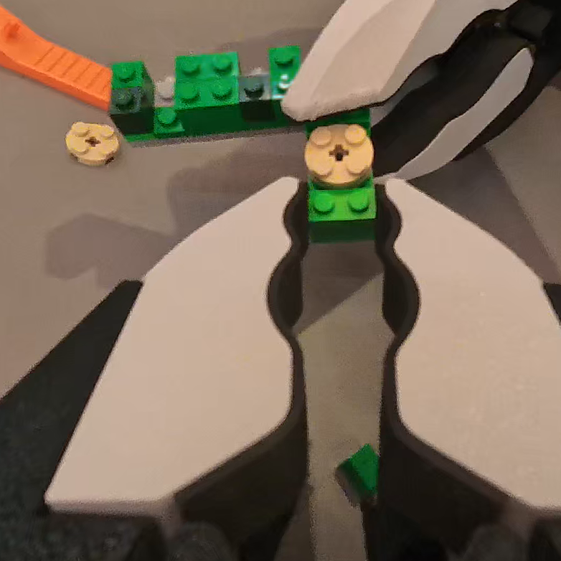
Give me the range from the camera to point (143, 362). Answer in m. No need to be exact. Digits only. 0.08
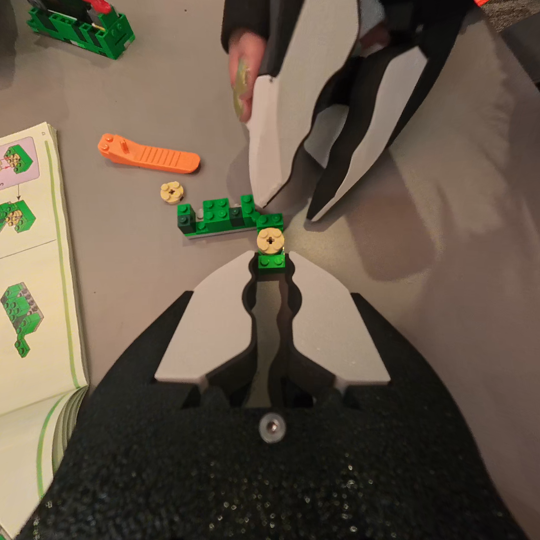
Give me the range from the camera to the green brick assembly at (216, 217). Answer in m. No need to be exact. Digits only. 0.14
